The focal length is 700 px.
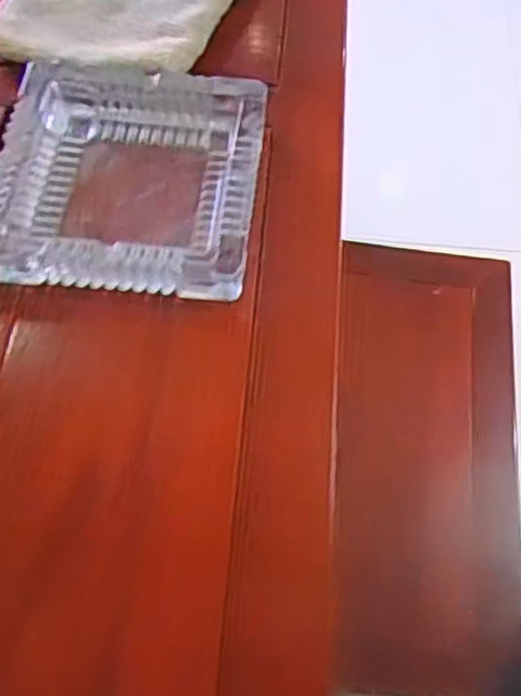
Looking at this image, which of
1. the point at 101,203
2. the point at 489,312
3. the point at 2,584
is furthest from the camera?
the point at 489,312

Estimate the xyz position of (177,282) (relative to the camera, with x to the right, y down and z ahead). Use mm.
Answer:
(-54, -44, 473)

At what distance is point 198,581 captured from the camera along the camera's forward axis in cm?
49.1

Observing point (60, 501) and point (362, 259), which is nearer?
point (60, 501)

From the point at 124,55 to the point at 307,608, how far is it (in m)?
0.458

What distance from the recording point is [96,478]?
0.487 m

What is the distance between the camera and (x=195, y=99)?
53.3 cm

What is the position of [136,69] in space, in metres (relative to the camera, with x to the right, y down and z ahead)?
(-0.096, -0.216, 0.542)

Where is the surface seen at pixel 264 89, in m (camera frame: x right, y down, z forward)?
(0.003, -0.196, 0.524)

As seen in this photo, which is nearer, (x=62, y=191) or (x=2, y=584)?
(x=2, y=584)

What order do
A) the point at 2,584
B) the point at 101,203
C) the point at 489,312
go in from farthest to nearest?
1. the point at 489,312
2. the point at 101,203
3. the point at 2,584

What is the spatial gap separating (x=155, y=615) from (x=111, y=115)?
366 millimetres

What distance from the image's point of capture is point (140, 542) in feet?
1.603

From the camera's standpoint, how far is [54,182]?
0.529 metres

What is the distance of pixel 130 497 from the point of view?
490 mm

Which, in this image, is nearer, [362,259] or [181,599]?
[181,599]

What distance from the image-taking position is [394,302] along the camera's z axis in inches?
33.21

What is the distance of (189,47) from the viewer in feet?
1.861

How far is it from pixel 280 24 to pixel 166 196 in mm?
244

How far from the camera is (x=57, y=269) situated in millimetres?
481

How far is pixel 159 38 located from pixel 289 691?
51.3 centimetres

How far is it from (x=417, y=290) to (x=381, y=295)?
0.145 ft

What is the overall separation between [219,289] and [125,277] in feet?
0.211
